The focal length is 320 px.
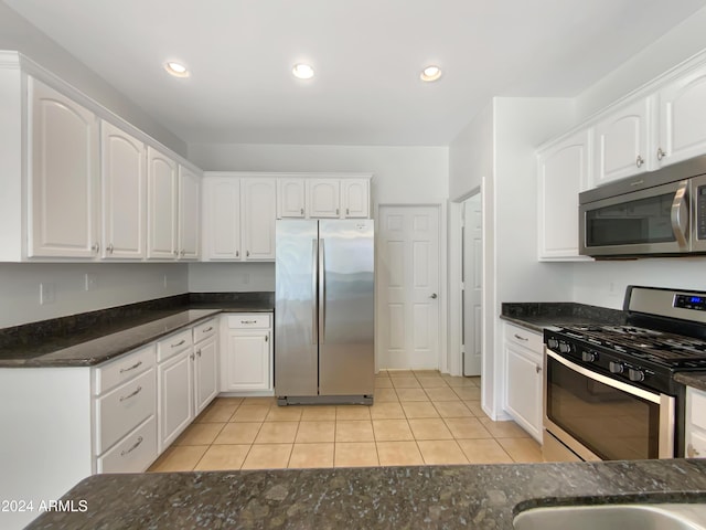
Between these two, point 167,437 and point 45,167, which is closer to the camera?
point 45,167

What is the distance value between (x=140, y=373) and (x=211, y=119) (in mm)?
2322

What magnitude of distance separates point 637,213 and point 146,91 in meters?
3.46

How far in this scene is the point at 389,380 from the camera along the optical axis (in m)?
3.57

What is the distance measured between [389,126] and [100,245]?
2596 mm

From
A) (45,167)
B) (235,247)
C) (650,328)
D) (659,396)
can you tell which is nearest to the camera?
(659,396)

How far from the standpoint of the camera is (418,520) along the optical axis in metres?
0.50

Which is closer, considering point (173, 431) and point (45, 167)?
point (45, 167)

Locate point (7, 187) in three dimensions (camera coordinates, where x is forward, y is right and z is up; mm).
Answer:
(1477, -1608, 362)

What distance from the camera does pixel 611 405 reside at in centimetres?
152

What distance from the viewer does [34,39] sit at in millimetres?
1825

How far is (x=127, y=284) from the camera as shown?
8.48ft

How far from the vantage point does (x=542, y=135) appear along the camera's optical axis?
265cm

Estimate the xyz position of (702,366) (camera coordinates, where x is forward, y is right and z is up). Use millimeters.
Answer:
(1280, 1407, -407)

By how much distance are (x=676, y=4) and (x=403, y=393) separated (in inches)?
131

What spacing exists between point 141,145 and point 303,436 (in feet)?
8.27

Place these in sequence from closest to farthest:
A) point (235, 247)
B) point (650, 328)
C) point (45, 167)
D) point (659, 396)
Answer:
point (659, 396)
point (45, 167)
point (650, 328)
point (235, 247)

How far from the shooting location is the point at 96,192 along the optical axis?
1.90m

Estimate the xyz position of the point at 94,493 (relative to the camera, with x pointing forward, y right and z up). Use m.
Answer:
(0.57, -0.46, -0.41)

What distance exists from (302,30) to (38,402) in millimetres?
2374

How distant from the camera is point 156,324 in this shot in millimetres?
2344

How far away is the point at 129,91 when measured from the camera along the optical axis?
2498mm

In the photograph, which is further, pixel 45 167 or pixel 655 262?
pixel 655 262
